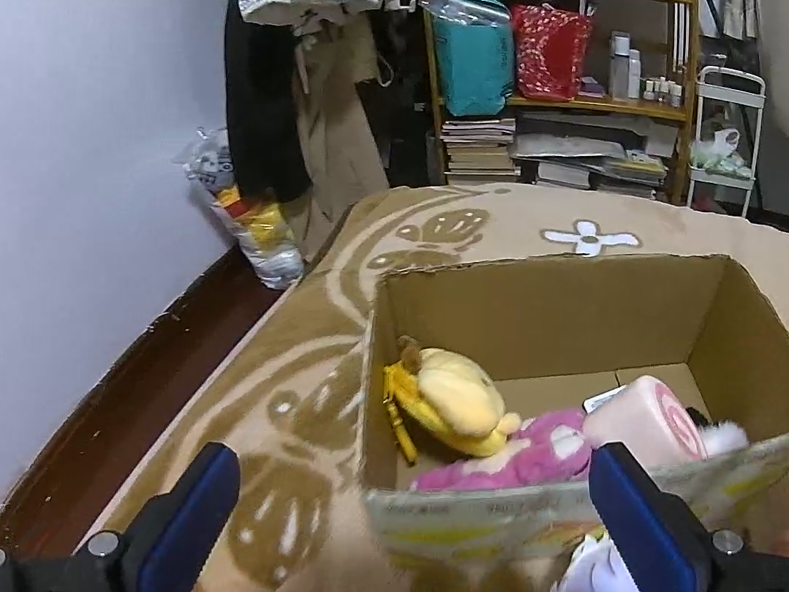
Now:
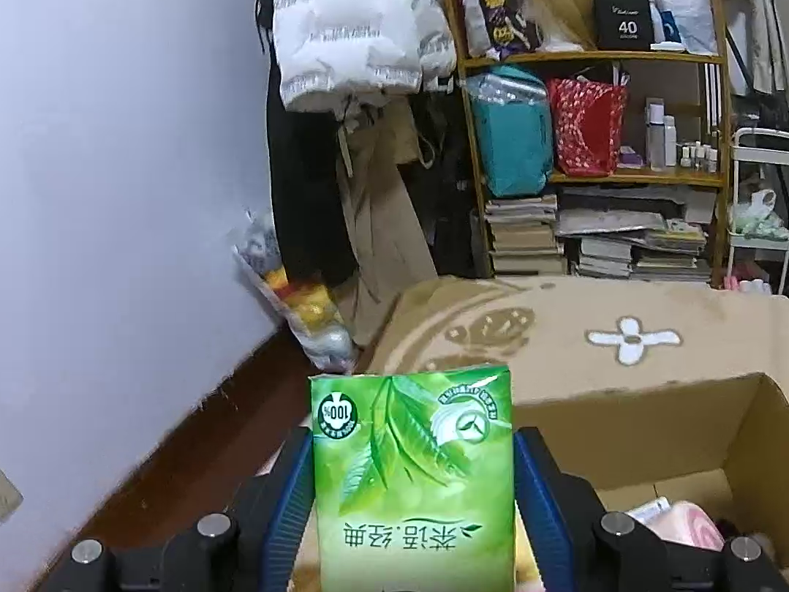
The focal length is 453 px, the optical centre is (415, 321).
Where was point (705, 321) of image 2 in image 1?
[664, 230]
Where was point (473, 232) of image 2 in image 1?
[429, 152]
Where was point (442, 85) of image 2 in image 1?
[403, 5]
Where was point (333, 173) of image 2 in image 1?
[289, 88]
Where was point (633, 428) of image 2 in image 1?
[593, 301]
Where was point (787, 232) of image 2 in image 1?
[750, 172]
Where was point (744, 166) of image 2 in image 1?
[708, 104]
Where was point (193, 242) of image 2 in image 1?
[145, 161]
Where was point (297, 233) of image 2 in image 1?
[251, 148]
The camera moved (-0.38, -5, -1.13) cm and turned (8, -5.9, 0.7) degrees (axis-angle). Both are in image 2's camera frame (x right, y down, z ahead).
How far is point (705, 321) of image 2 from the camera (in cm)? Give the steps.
Same point in image 1: (664, 230)
Lens distortion: too large to triangulate
Depth by eye ≈ 47.9 cm
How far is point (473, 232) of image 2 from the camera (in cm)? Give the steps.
Same point in image 1: (429, 152)
Lens distortion: too large to triangulate
Depth by eye ≈ 126.4 cm
